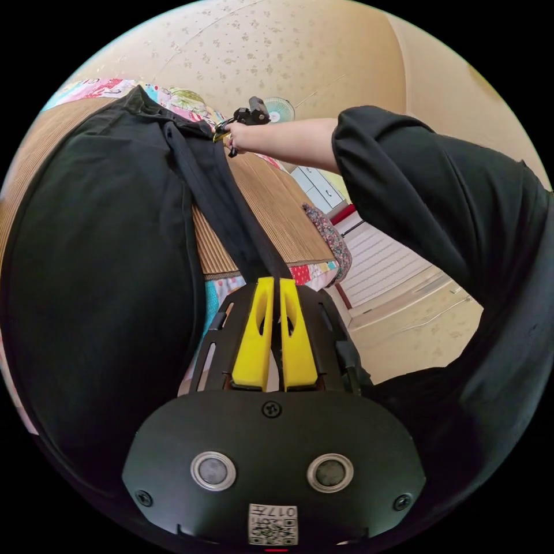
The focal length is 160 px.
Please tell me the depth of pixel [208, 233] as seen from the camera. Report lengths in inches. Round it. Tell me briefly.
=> That's 10 inches.
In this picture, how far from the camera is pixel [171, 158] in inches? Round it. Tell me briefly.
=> Around 10 inches.
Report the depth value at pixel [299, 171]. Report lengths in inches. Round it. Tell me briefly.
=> 89 inches.
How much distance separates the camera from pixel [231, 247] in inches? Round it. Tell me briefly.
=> Approximately 11 inches.
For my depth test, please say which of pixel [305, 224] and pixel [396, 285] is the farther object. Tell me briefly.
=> That would be pixel [396, 285].
